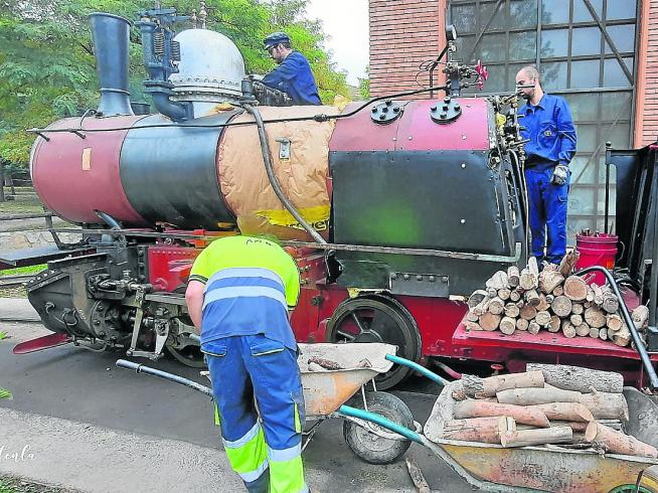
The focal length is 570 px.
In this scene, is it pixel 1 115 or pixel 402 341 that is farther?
pixel 1 115

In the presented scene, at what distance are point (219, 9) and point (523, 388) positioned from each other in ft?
39.7

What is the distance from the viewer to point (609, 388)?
2.93m

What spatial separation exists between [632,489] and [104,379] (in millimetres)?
4266

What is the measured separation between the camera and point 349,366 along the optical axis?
3.47 metres

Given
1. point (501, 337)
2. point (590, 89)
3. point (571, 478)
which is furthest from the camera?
point (590, 89)

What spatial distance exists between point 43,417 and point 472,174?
363 cm

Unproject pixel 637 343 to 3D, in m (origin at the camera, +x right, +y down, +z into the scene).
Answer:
(1.50, 0.47, 2.78)

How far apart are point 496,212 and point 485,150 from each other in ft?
1.37

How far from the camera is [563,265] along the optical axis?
3.45 m

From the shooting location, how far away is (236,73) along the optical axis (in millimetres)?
5344

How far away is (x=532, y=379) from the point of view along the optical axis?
294 centimetres

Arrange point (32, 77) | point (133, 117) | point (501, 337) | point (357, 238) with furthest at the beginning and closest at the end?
point (32, 77)
point (133, 117)
point (357, 238)
point (501, 337)

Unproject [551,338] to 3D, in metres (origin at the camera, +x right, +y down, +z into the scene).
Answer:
(1.29, 0.53, 3.31)

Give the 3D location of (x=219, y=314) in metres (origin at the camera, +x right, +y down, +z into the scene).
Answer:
(-0.52, 0.32, 2.72)

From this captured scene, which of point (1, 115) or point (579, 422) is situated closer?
point (579, 422)

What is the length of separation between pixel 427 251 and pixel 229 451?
188 centimetres

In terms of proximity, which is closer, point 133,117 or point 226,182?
point 226,182

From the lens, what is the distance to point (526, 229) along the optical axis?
15.4ft

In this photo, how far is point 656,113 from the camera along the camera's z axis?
7.77 m

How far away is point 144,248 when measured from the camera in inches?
208

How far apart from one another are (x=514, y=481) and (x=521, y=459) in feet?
0.42

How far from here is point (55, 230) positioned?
5.64m
